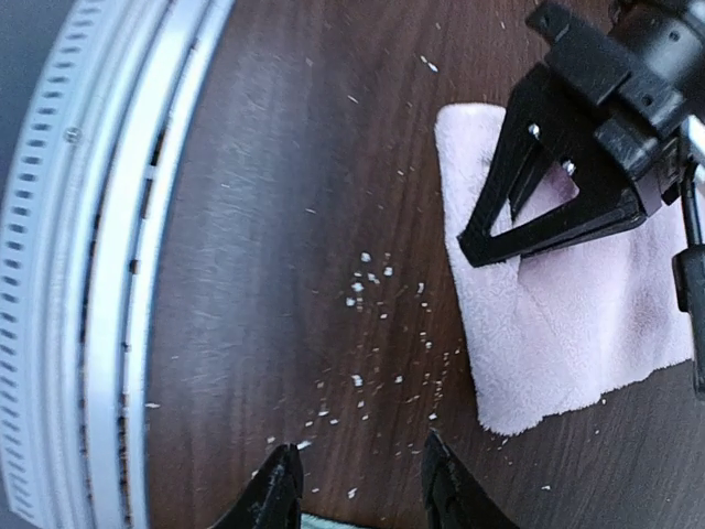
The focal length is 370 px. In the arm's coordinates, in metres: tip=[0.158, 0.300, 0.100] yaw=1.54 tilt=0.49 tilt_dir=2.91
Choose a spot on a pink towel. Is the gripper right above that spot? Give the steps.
Pink towel: pixel (574, 324)
Where the gripper would land: (344, 383)
Error right in the picture ≈ 0.119 m
Error up in the picture ≈ 0.026 m
Picture right, in the arm's axes = (cos(yaw), sin(yaw)) = (cos(1.54), sin(1.54)) = (0.031, 1.000)
Picture up, in the arm's axes = (-sin(yaw), cos(yaw)) = (-1.000, 0.031)
Move = error right * picture right + error up * picture up = 0.119 * (0.031, 1.000) + 0.026 * (-1.000, 0.031) = (-0.022, 0.120) m
New position = tip + move = (0.158, 0.300) + (-0.022, 0.120) = (0.136, 0.420) m
Distance to move = sqrt((-0.022)^2 + 0.120^2) = 0.122 m
Lined up (within 0.02 m)? 0.122 >= 0.02, so no
